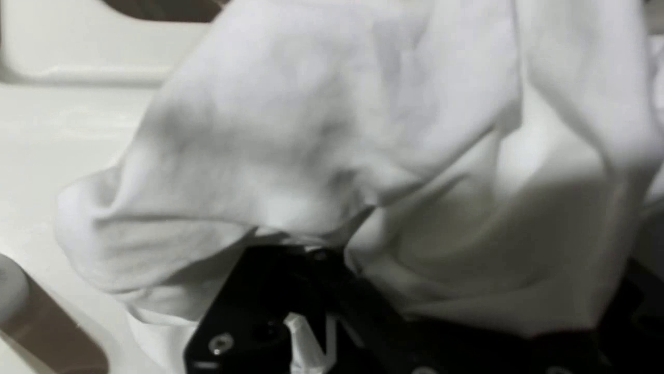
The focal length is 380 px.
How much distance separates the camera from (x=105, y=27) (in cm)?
20.4

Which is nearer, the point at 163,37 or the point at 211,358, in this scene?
the point at 211,358

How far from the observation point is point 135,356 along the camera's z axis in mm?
216

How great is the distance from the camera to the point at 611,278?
0.343 feet

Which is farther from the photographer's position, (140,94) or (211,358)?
(140,94)

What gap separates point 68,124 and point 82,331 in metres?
0.116

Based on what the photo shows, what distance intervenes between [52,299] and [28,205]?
5.5 centimetres

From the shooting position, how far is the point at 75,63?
0.651 ft

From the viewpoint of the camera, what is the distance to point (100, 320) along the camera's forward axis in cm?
21.3

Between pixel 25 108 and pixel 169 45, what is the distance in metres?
0.076

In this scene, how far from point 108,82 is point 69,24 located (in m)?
0.045

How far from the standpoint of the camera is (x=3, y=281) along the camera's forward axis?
0.656 ft

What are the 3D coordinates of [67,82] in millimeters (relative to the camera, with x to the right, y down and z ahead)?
(-138, -55, 197)

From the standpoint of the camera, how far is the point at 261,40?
12.9 centimetres

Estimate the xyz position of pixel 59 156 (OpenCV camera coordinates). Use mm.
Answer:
(-137, -17, 191)

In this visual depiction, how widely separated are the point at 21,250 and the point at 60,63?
102 mm

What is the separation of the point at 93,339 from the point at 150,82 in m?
0.148

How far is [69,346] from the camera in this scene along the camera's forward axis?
0.218 m

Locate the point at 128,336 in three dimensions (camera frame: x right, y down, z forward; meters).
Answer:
(-0.116, 0.082, 0.214)

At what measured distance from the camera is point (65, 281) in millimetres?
207

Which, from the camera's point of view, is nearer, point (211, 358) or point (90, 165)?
point (211, 358)
